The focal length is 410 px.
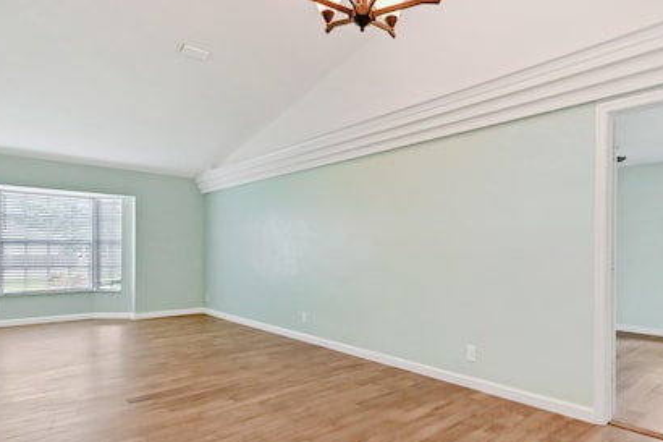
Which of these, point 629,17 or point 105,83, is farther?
point 105,83

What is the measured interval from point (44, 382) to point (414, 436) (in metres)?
3.38

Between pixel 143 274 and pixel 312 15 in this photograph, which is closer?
pixel 312 15

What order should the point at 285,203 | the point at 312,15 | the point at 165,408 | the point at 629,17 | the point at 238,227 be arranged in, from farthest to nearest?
the point at 238,227
the point at 285,203
the point at 312,15
the point at 165,408
the point at 629,17

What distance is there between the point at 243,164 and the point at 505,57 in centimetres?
451

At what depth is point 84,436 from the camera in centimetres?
280

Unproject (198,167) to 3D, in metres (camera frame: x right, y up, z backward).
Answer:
(-2.21, 0.88, -7.70)

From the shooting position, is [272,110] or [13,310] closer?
[272,110]

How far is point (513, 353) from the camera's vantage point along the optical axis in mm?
3067

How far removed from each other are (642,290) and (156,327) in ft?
24.5

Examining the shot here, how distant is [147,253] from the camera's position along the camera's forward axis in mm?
7629

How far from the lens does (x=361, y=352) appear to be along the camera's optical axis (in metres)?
4.50

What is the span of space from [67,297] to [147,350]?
316 cm

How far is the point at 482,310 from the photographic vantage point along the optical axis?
3.34 m

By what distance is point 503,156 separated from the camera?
329 cm

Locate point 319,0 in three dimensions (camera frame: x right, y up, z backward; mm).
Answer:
(-35, 1099, -2215)

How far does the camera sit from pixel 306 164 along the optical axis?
5.62 meters

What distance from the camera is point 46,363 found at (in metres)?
4.68

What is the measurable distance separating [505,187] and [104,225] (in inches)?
276

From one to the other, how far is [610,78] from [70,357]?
19.0ft

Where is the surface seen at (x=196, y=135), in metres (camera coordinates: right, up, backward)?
(-1.86, 1.20, -6.45)

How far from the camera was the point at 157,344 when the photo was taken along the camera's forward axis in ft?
18.0

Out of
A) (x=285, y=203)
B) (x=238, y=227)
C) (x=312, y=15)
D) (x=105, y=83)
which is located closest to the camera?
(x=312, y=15)
